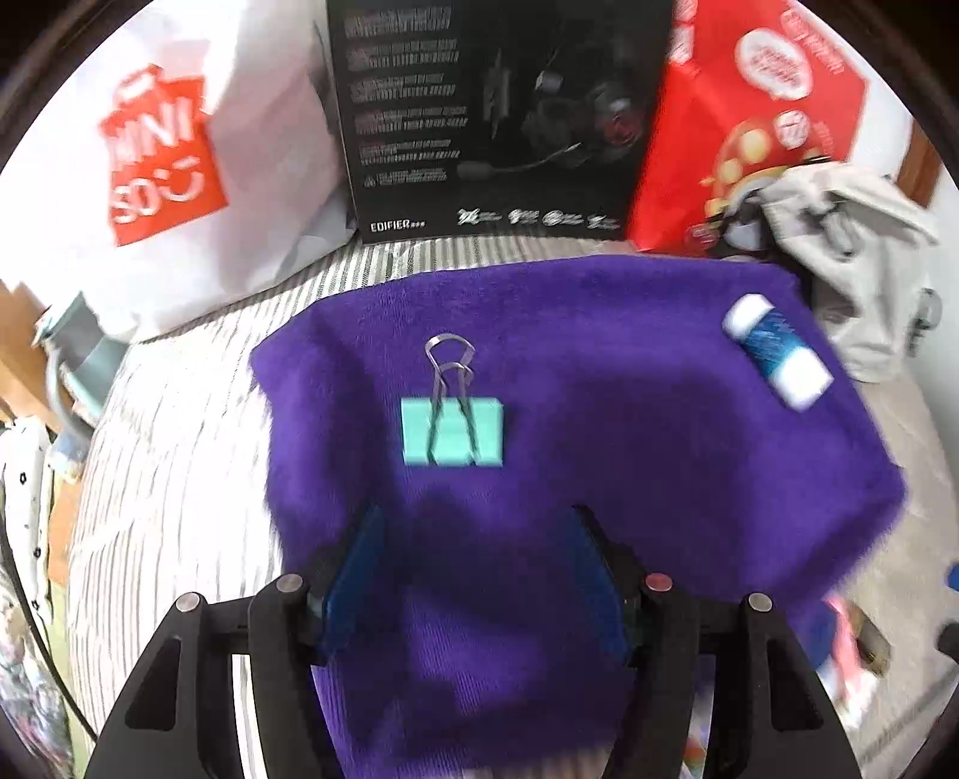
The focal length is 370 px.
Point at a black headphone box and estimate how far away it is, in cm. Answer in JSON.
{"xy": [501, 117], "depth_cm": 17.4}
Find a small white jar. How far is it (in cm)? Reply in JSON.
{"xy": [787, 364], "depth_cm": 16.1}
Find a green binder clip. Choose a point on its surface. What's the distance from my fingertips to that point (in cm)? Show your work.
Where the fingertips would meet: at (473, 511), depth ~ 13.1 cm
Green binder clip: at (444, 431), depth ~ 15.3 cm
Forward = object depth - fingertip depth = 15.3 - 13.1 = 2.2 cm
Right of the fingertips ~ -1.2 cm
Down from the fingertips ~ -2.8 cm
Distance = sqrt(forward**2 + right**2 + down**2) = sqrt(2.2**2 + (-1.2)**2 + (-2.8)**2) = 3.8 cm
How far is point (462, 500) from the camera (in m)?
0.151
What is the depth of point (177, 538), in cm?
14.1
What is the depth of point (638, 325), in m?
0.203
